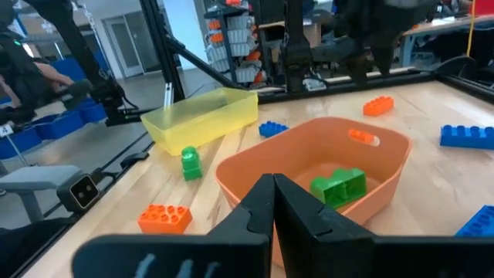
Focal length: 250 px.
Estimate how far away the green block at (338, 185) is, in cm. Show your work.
Actual size ≈ 4.2 cm
Edge pixels: (333, 171), (346, 203)
Apparent size = √((346 - 333)² + (203 - 171)²) = 35 px
Distance from the camera = focal length · actual size / apparent size = 250 · 4.2 / 35 = 30.0 cm
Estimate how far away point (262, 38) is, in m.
3.35
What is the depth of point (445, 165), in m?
0.34
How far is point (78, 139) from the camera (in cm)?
336.5
